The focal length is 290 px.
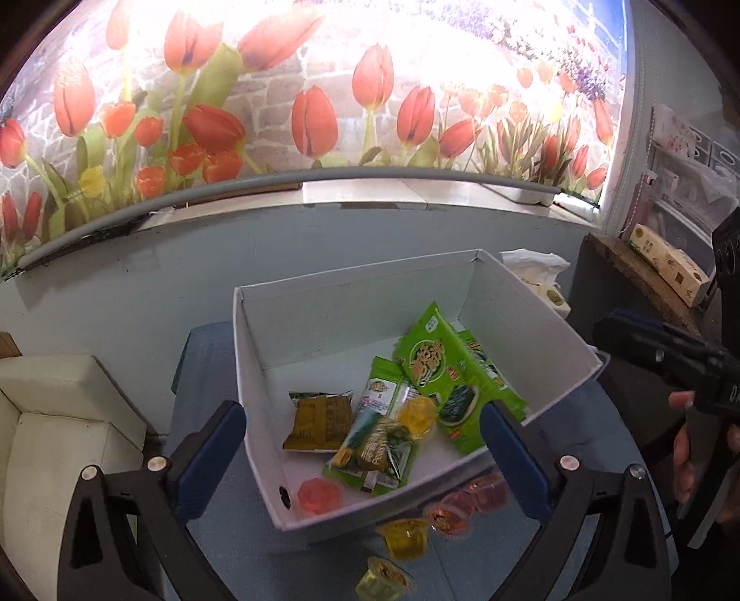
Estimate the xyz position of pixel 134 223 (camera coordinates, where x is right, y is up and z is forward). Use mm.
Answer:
(-374, 156, 329)

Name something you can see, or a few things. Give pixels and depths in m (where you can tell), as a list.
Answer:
- white box (259, 370)
- yellow jelly cup (418, 411): 0.260 m
- blue bench (462, 568)

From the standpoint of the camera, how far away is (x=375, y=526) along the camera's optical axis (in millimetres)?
197

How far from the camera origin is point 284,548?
0.174 metres

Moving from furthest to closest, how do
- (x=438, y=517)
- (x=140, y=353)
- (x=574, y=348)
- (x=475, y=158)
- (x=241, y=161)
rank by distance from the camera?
(x=140, y=353) → (x=475, y=158) → (x=241, y=161) → (x=574, y=348) → (x=438, y=517)

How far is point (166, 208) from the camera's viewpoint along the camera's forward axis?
0.379 metres

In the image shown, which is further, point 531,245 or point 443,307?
point 531,245

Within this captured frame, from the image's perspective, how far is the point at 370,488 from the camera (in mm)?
212

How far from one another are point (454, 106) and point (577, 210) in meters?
0.493

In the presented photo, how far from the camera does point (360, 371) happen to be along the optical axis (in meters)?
0.324

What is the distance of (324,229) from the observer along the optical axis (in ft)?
1.372

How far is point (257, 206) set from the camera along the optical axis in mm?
378

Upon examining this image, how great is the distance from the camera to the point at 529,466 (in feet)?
0.215

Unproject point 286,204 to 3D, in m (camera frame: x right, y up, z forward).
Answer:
(-0.117, 0.170, 0.384)

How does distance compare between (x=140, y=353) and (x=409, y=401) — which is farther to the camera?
(x=140, y=353)

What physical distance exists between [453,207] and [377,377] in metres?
0.316

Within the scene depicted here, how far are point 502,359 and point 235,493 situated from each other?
333 mm

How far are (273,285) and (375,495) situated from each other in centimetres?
20.8
